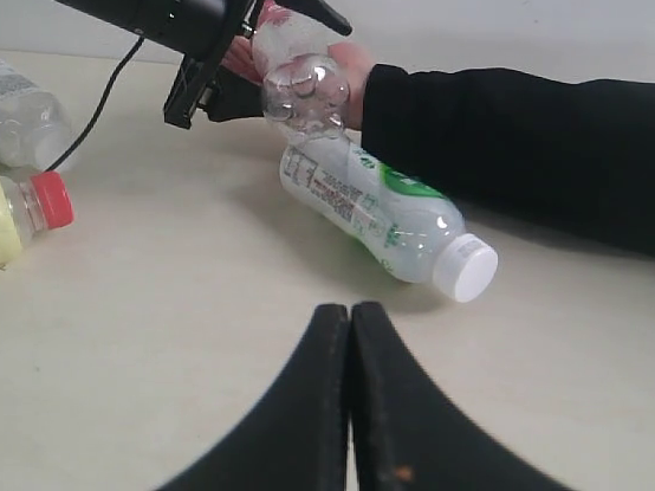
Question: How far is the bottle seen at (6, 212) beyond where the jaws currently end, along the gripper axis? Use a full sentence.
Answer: Moving straight along its axis, the tool tip reaches the level of the bottle seen at (6, 212) after 257 mm.

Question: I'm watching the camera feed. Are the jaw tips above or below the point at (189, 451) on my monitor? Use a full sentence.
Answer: The jaw tips appear above the point at (189, 451) in the photo.

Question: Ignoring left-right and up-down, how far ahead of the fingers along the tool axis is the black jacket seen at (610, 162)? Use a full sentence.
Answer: To be level with the black jacket seen at (610, 162), the gripper must still advance 278 mm.

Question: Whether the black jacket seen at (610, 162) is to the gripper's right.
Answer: Yes

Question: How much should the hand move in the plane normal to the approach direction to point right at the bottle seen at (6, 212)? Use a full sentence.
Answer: The alignment correction needed for the bottle seen at (6, 212) in the gripper's own frame is 219 mm left and 77 mm down.

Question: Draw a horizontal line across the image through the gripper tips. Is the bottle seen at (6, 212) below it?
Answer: No.

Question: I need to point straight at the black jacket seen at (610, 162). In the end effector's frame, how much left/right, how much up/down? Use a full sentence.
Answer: The alignment correction needed for the black jacket seen at (610, 162) in the end effector's frame is 185 mm right and 52 mm down.

